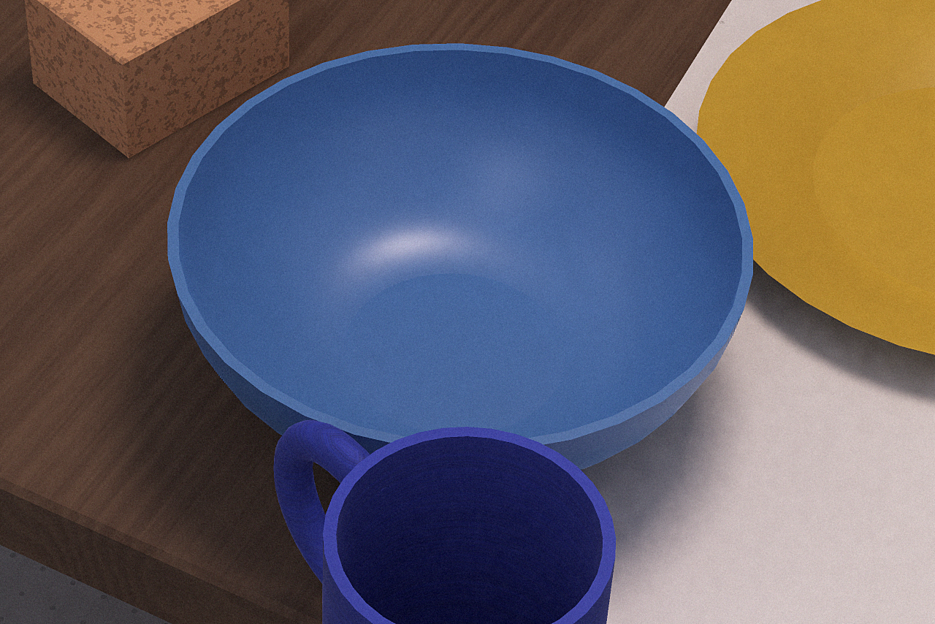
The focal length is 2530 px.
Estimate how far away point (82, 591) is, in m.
1.435
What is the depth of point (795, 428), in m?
0.707
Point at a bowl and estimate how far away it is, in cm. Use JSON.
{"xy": [460, 250], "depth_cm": 74.4}
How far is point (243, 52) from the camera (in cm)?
78.5
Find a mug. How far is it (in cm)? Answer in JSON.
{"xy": [448, 528], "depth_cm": 61.9}
